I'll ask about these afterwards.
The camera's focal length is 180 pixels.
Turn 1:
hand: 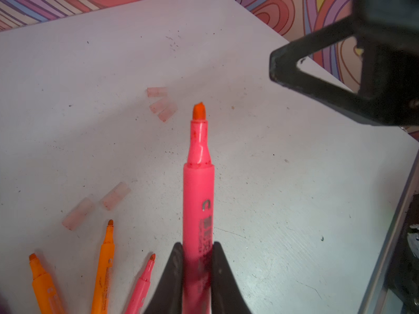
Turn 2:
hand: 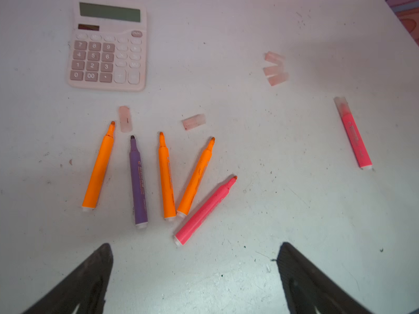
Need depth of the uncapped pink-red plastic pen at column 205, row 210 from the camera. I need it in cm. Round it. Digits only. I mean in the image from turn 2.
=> 24
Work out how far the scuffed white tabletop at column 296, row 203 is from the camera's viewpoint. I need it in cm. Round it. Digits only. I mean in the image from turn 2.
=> 29
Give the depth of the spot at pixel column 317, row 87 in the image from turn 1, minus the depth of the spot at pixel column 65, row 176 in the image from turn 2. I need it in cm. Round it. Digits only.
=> -12
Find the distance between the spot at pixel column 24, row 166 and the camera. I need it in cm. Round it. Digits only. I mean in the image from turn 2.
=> 22
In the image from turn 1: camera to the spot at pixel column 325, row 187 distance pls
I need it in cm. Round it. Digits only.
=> 32
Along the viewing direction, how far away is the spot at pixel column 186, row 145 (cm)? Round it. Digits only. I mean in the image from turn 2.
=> 28
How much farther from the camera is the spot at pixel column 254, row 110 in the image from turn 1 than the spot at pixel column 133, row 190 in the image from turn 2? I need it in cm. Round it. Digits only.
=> 13
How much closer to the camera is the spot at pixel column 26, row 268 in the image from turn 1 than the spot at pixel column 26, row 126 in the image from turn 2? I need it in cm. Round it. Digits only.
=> 5
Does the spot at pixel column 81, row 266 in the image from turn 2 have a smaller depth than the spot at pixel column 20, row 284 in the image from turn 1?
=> yes
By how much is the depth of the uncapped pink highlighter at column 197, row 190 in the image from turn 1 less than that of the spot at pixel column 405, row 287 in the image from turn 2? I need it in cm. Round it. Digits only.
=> 20
